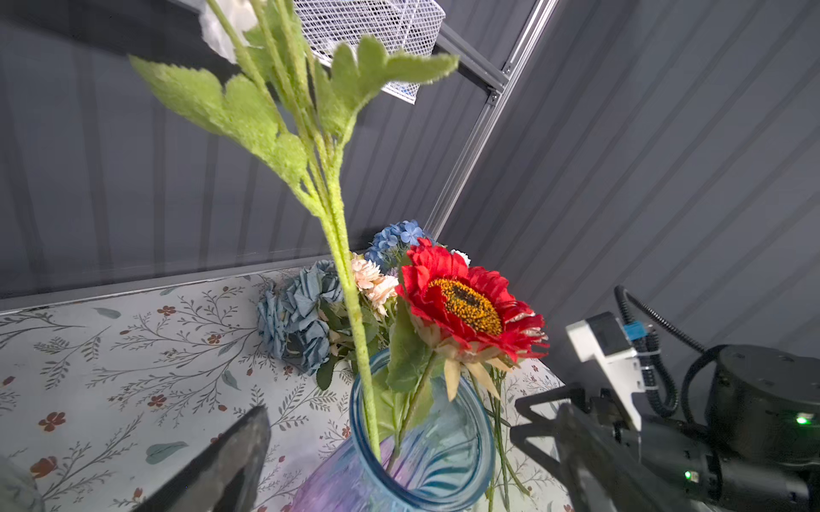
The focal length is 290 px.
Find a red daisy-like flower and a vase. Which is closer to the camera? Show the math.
Red daisy-like flower: at (457, 295), depth ≈ 15.7 cm
Vase: at (442, 468), depth ≈ 18.8 cm
Compare the depths: 15.7 < 18.8
Answer: red daisy-like flower
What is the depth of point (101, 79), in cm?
29.4
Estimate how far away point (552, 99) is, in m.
0.651
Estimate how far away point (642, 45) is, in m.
0.540
